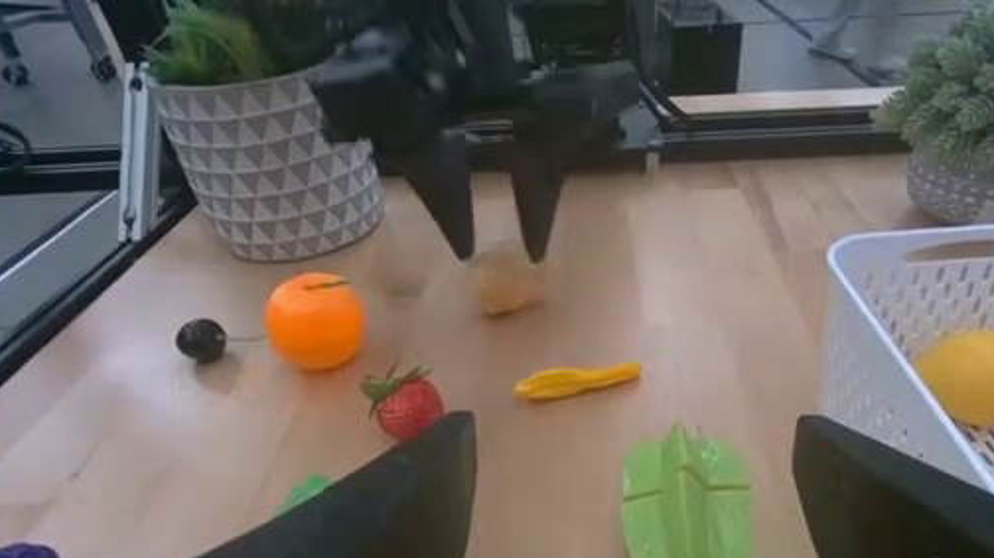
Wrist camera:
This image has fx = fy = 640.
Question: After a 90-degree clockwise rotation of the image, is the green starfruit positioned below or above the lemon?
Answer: above

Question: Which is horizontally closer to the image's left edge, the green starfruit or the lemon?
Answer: the green starfruit

